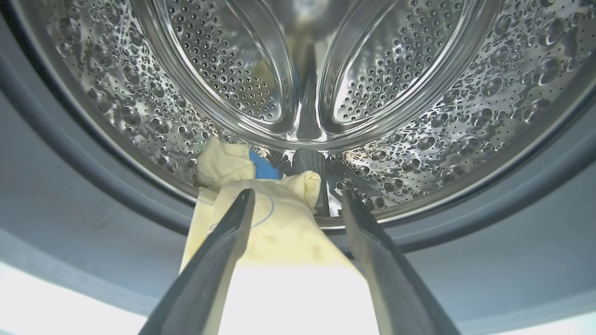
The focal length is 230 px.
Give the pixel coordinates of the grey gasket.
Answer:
[489,242]

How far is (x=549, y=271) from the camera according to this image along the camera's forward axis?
0.376 feet

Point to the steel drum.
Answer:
(419, 117)

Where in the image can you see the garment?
(274, 218)
